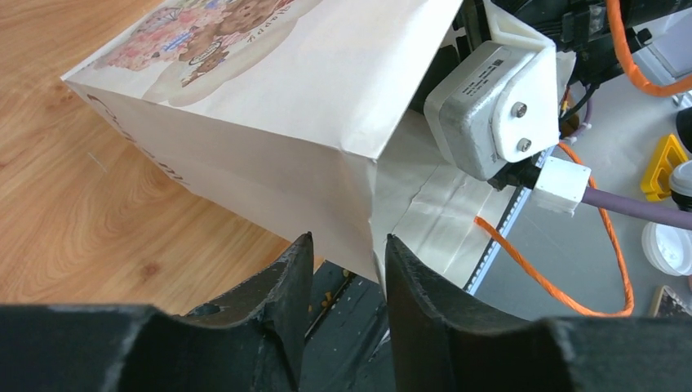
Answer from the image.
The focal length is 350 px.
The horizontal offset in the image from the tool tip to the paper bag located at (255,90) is 3.5 centimetres to the left.
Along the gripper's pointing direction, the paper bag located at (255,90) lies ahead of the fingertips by 3.6 centimetres.
